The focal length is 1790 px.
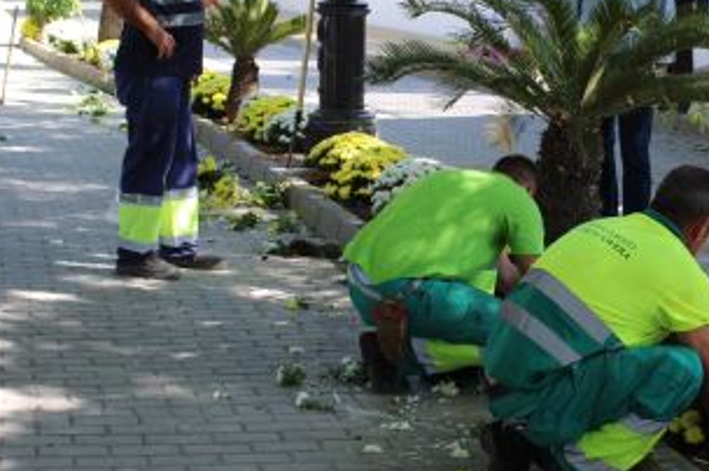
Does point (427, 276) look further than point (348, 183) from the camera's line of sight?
No

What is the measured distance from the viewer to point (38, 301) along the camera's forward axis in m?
8.45

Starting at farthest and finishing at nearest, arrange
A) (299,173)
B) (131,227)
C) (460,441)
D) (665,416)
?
1. (299,173)
2. (131,227)
3. (460,441)
4. (665,416)

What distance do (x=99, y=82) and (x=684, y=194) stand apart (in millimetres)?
14976

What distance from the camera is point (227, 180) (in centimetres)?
1166

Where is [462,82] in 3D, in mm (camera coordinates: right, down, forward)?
(526, -742, 8659)

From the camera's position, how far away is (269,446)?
6.20 m

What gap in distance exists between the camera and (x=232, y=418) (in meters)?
6.55

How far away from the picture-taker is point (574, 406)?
209 inches

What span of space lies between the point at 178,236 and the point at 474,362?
281 centimetres

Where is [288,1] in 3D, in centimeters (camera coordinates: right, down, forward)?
(-146, -513, 3917)

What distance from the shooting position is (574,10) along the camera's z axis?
348 inches

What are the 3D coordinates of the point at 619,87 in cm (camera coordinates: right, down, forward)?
(121, -67, 808)

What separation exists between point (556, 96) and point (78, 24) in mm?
21759

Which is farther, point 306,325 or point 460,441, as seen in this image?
point 306,325

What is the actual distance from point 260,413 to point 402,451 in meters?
0.69

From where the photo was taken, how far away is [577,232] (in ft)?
18.1

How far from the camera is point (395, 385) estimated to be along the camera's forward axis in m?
6.86

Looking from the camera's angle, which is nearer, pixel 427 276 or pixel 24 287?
pixel 427 276

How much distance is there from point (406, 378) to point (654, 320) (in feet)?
5.78

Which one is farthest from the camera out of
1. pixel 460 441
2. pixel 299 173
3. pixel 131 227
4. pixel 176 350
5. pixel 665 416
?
pixel 299 173

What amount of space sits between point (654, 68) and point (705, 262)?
1.84 m

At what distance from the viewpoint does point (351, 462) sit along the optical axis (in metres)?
6.03
